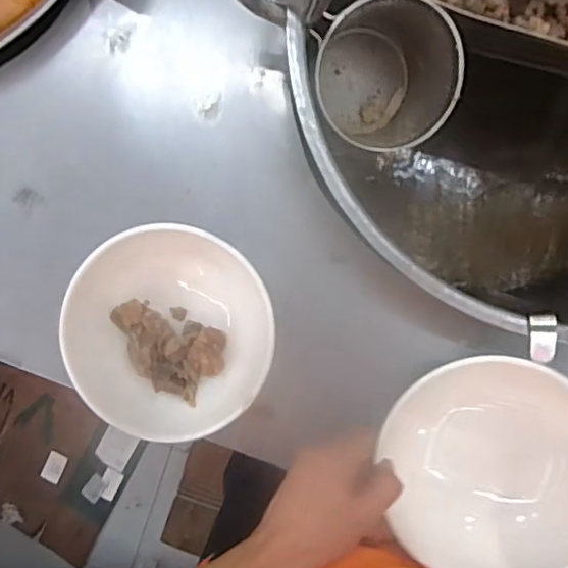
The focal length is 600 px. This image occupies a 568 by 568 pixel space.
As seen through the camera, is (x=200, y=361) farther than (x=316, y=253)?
No

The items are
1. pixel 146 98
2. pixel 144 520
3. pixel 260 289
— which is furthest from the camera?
pixel 144 520

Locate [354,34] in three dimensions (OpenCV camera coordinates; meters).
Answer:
(0.067, -0.244, 0.606)

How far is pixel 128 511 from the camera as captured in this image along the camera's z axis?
5.268ft

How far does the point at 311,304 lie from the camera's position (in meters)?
0.591

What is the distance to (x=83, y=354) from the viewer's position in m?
0.509

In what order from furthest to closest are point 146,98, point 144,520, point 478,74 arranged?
point 144,520 > point 478,74 > point 146,98

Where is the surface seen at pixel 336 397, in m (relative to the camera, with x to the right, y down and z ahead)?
(0.050, 0.113, 0.602)

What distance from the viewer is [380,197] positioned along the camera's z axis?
0.749m

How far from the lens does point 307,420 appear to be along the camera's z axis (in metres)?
0.590

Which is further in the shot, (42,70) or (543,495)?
(42,70)

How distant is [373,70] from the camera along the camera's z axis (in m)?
0.618

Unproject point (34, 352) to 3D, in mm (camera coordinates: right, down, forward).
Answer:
(-251, 69, 585)

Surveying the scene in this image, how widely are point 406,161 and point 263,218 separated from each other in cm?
26.0

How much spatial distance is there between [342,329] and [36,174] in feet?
1.106

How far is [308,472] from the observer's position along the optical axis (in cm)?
47.2

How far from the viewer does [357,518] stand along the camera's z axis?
0.451 m

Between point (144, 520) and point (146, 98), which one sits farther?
point (144, 520)

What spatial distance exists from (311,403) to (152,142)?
29.4 centimetres

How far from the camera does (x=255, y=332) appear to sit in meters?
0.506

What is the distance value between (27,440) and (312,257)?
1.341 metres

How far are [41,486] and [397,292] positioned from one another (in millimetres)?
1426

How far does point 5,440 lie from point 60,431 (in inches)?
6.71
